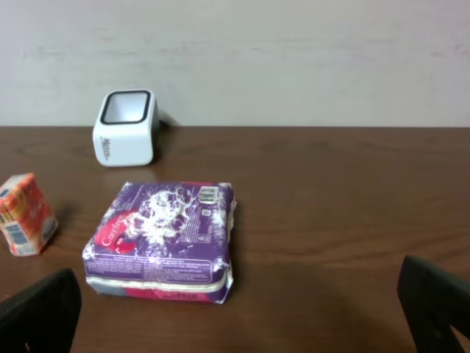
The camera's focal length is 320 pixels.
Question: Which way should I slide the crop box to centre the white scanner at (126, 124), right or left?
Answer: left

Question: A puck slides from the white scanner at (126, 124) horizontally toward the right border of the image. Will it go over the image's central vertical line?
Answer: yes

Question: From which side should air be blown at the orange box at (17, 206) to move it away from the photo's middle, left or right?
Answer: right

